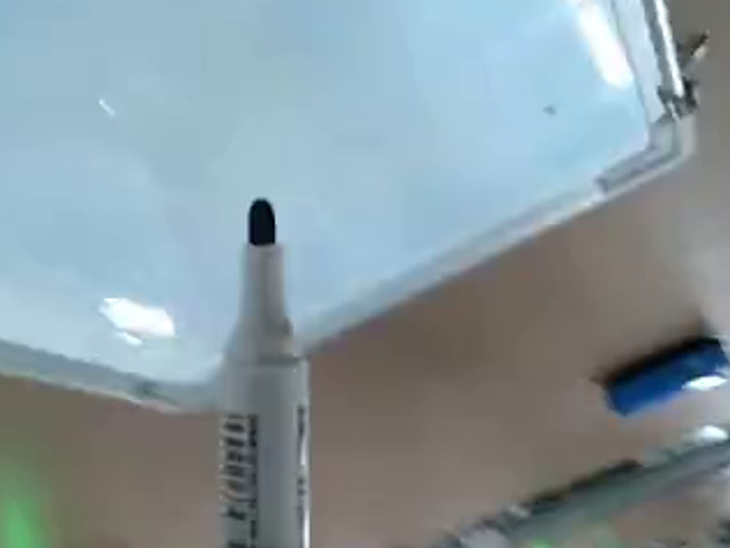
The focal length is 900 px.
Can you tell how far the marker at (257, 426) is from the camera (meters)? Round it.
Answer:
Approximately 0.14 m.
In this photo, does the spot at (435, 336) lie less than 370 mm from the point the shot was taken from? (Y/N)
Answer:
N
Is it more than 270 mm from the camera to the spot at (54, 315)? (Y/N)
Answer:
Y
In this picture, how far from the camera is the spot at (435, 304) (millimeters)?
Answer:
Looks like 506 mm.
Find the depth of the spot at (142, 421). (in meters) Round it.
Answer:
Depth: 0.54 m.
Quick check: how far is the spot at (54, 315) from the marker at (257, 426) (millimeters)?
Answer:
My estimate is 260 mm.
